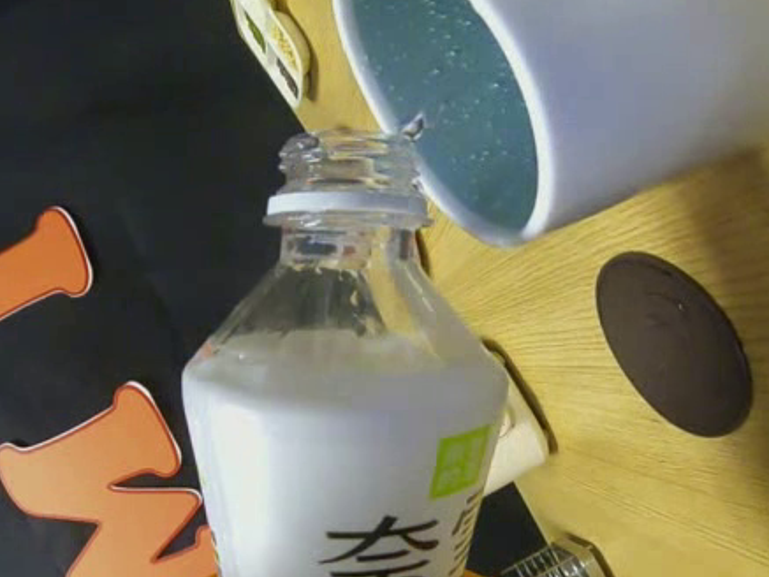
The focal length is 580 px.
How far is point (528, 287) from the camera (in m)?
0.35
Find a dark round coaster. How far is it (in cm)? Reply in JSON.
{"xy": [673, 343], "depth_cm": 21.6}
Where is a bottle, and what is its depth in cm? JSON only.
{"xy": [342, 523], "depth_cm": 8.6}
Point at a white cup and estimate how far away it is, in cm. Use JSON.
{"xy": [606, 48], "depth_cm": 6.3}
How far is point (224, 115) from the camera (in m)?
0.79
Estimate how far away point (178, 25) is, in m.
0.80
